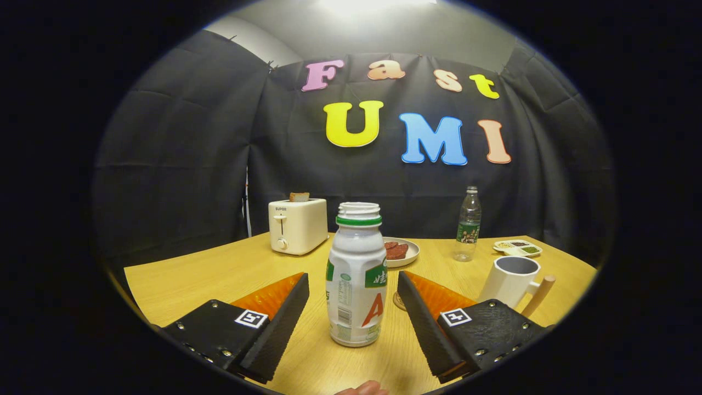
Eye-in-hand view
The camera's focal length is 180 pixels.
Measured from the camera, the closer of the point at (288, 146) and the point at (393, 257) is the point at (393, 257).
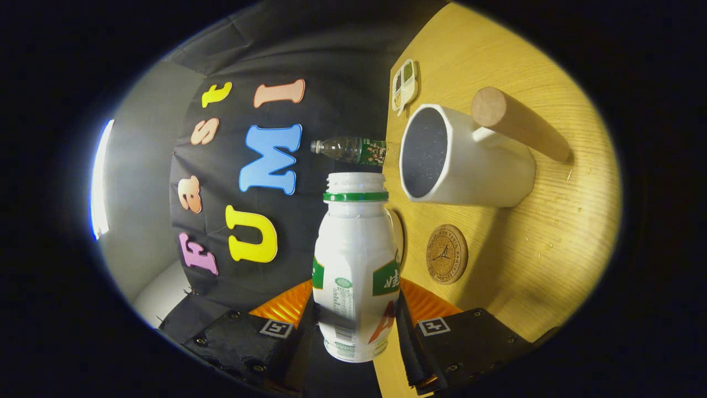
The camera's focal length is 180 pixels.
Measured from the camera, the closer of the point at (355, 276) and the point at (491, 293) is the point at (355, 276).
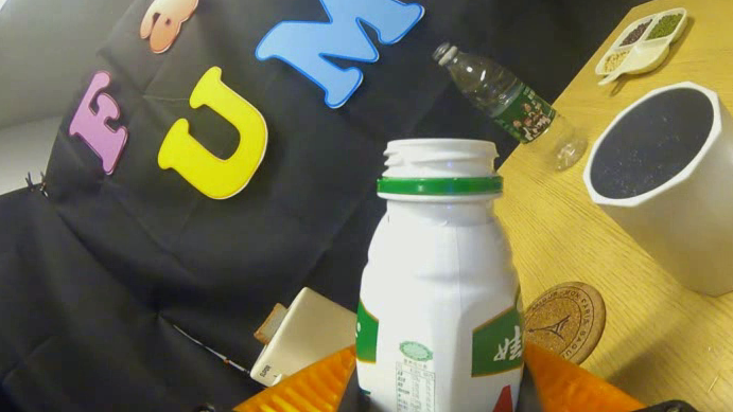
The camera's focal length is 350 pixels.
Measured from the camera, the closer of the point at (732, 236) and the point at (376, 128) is the point at (732, 236).
